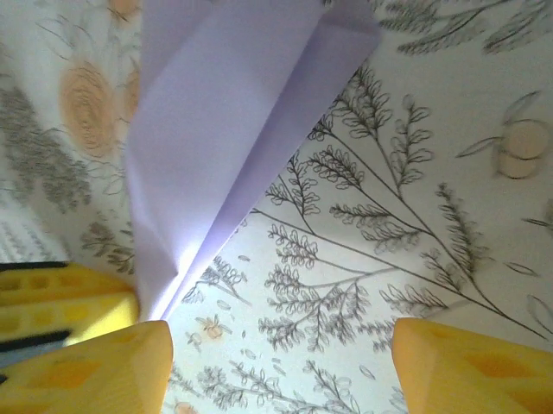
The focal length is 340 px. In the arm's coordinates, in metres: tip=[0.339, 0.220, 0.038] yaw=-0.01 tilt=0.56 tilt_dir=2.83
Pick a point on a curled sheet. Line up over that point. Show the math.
Curled sheet: pixel (243, 75)
Spot straight below the gripper: (320, 293)
Gap right in the image ~ -0.025 m
Gap up in the image ~ 0.071 m
Image right, in the arm's axes = (cos(yaw), sin(yaw)) = (cos(-0.01), sin(-0.01)) = (1.000, -0.010)
Image up, in the arm's axes = (-sin(yaw), cos(yaw)) = (0.010, 1.000)
Move = gap right * image right + gap up * image up = -0.025 * (1.000, -0.010) + 0.071 * (0.010, 1.000) = (-0.024, 0.071) m
Target = tip + move = (0.339, 0.220) + (-0.024, 0.071) = (0.315, 0.291) m
Distance to move = sqrt((-0.024)**2 + 0.071**2) = 0.075 m
Lined up before the move (within 0.02 m)? 0.075 >= 0.02, so no
